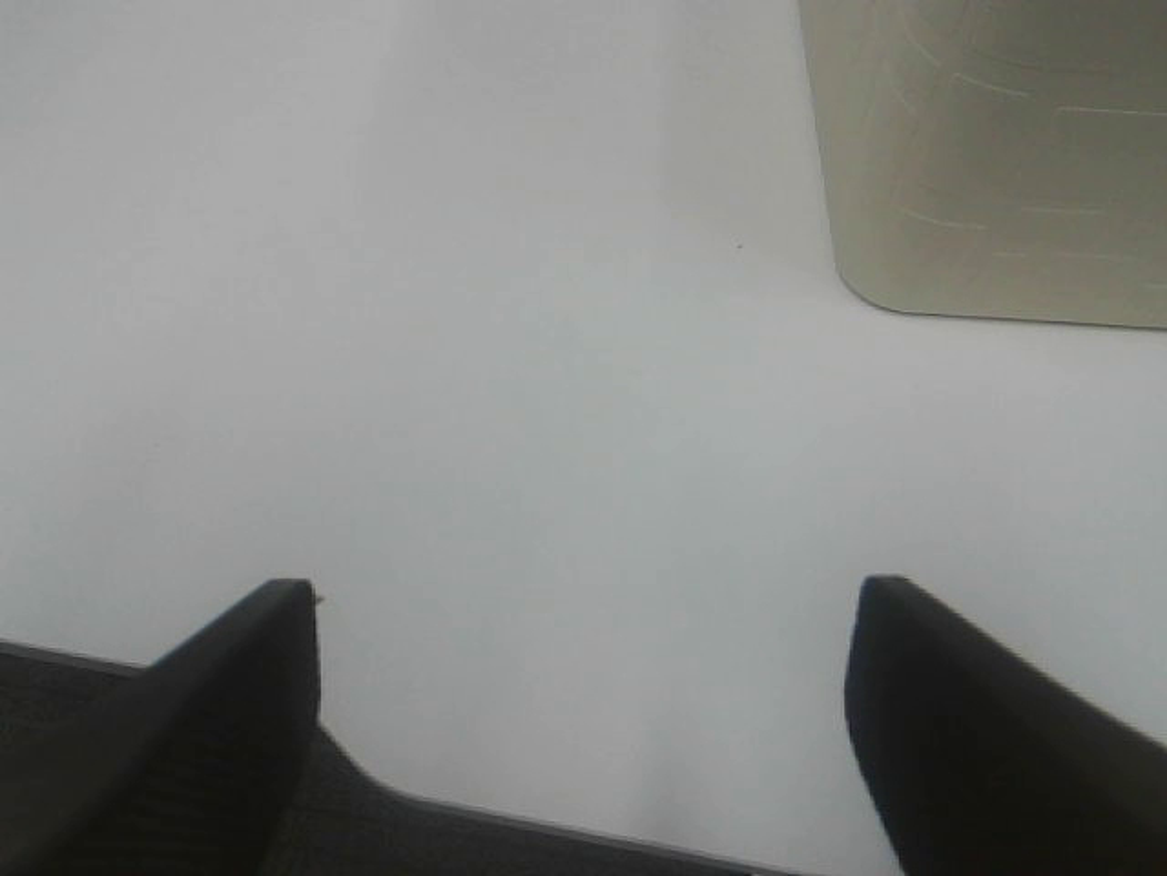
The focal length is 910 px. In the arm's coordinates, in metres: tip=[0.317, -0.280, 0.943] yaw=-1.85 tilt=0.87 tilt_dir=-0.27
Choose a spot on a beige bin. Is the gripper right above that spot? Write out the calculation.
Beige bin: pixel (994, 128)
Going straight down, the gripper lands at: (574, 805)
Error right in the picture ≈ 0.143 m
Error up in the picture ≈ 0.204 m
Picture right, in the arm's axes = (cos(yaw), sin(yaw)) = (cos(-1.85), sin(-1.85)) = (-0.276, -0.961)
Picture up, in the arm's axes = (-sin(yaw), cos(yaw)) = (0.961, -0.276)
Move = error right · picture right + error up · picture up = 0.143 · (-0.276, -0.961) + 0.204 · (0.961, -0.276) = (0.157, -0.194) m
New position = tip + move = (0.317, -0.280) + (0.157, -0.194) = (0.474, -0.474) m
Length of the move = √(0.157² + (-0.194)²) = 0.250 m
Lined up (within 0.02 m)? 0.250 ≥ 0.02, so no
